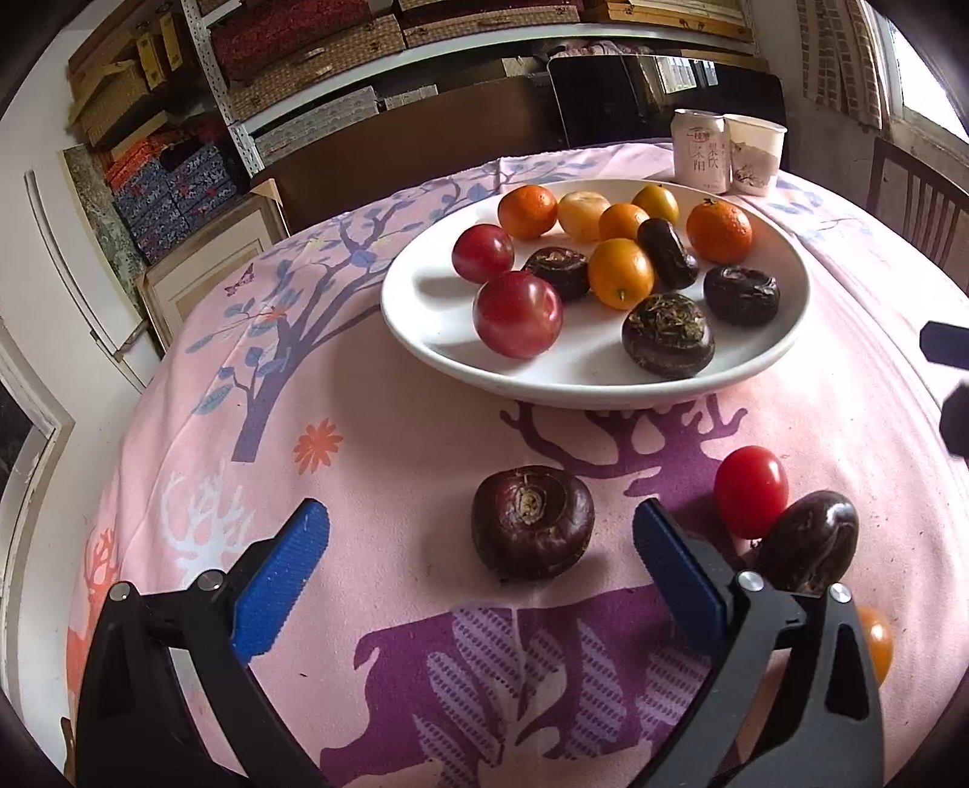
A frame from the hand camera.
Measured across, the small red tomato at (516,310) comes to 0.040m.
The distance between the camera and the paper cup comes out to 0.252m.
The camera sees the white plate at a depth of 0.220m.
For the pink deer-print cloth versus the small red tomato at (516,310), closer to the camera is the pink deer-print cloth.
